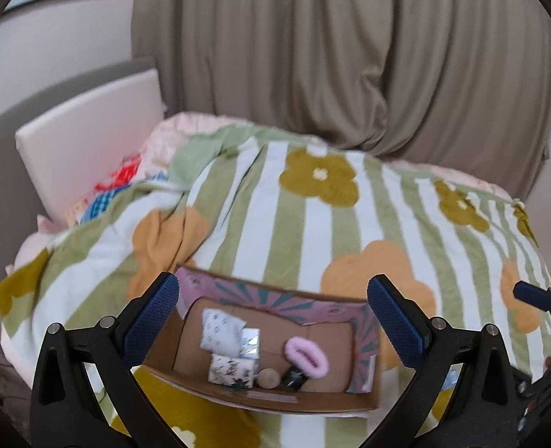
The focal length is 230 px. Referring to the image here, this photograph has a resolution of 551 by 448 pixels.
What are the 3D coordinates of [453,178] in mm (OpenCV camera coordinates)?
(799, -189, 758)

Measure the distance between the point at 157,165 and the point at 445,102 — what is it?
45.01 inches

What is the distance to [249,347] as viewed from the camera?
0.301 metres

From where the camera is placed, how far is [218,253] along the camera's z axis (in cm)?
46.6

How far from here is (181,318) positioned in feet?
1.073

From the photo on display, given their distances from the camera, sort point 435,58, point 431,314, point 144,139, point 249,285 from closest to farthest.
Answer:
1. point 249,285
2. point 431,314
3. point 435,58
4. point 144,139

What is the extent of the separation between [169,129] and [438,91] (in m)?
1.092

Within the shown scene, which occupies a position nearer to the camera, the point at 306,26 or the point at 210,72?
the point at 306,26

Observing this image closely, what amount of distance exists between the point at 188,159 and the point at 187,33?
680 mm

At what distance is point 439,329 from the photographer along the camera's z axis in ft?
0.200

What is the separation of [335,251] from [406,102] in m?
0.666

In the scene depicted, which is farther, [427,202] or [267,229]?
[427,202]

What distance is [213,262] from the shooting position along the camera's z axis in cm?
45.2

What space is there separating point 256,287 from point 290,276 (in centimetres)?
14.5

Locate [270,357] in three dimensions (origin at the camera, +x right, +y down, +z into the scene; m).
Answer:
(-0.008, 0.219, 0.321)

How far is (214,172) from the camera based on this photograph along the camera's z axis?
568 mm

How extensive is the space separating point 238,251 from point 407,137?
2.547ft

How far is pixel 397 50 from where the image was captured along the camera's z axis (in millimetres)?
549

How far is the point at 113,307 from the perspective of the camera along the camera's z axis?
29.2 cm

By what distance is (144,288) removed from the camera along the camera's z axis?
34.9cm

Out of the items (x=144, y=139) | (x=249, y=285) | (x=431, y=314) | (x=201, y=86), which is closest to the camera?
(x=249, y=285)

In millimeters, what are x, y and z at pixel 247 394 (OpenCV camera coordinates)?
(-36, 224, 230)

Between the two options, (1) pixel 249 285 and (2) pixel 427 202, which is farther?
(2) pixel 427 202
